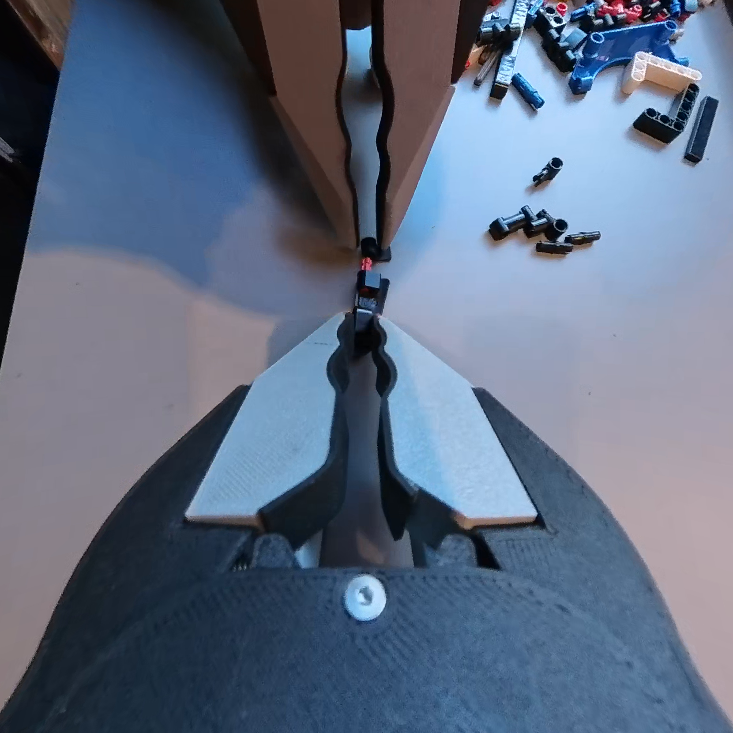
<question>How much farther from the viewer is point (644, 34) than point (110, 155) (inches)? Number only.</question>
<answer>1.2</answer>
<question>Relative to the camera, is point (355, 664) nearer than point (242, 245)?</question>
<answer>yes</answer>
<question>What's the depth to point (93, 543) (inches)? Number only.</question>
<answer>2.4</answer>
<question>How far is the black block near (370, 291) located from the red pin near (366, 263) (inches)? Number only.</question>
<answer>0.6</answer>
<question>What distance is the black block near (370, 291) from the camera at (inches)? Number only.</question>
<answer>6.0</answer>
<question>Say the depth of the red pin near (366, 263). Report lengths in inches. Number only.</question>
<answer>6.2</answer>
